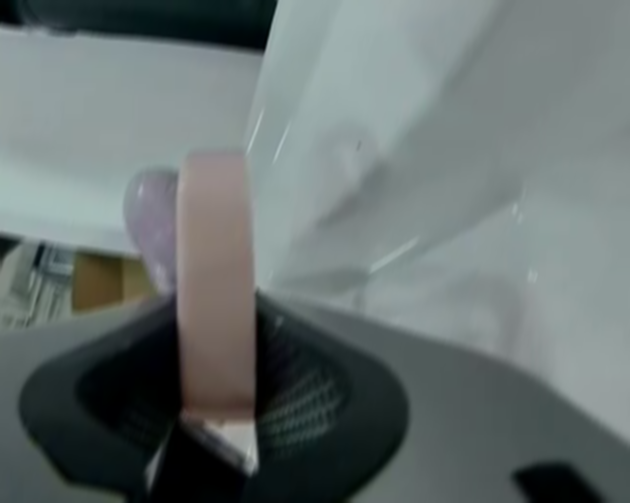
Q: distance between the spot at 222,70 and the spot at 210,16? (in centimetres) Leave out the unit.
12.9
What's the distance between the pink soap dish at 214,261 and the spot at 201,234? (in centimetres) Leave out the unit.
1.0
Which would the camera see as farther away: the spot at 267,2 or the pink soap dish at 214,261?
spot at 267,2
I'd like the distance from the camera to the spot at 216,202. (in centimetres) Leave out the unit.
9.1
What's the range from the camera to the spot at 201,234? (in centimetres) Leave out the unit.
9.0
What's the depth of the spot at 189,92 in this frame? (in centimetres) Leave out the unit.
31.4
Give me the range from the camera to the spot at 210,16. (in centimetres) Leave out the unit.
35.5
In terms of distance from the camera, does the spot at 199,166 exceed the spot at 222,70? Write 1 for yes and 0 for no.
0
